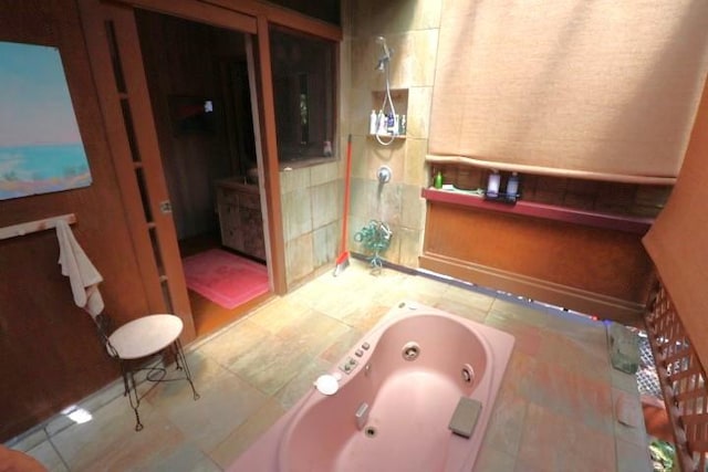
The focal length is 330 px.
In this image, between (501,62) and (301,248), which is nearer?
(501,62)

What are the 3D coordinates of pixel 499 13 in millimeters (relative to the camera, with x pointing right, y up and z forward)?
(979, 1497, 2201)

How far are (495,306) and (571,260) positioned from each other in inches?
26.0

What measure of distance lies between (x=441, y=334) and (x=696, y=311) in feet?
4.28

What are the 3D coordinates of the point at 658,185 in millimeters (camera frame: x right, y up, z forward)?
(1859, 310, 1994)

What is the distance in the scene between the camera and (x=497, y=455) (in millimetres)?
1494

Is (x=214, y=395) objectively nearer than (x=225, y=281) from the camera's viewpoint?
Yes

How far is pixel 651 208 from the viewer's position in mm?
2168

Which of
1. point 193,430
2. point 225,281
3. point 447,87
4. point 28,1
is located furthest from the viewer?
point 225,281

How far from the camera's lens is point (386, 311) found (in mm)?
2637

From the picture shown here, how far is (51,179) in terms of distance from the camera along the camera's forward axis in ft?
4.67

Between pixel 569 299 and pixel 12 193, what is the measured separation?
3368 mm

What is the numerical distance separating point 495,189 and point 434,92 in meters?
0.90

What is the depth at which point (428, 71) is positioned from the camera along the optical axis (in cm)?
257

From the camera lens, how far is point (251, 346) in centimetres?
225

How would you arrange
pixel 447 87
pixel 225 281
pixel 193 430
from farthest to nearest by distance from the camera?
pixel 225 281, pixel 447 87, pixel 193 430

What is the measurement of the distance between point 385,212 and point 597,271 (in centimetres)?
174

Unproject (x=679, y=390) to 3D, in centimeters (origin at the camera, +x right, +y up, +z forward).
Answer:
(174, -83, 175)

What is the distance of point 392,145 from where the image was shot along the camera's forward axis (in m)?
2.93

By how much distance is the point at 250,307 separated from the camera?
104 inches

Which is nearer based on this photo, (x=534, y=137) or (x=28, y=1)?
(x=28, y=1)

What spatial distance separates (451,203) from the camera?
285 cm

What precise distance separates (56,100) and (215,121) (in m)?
2.78
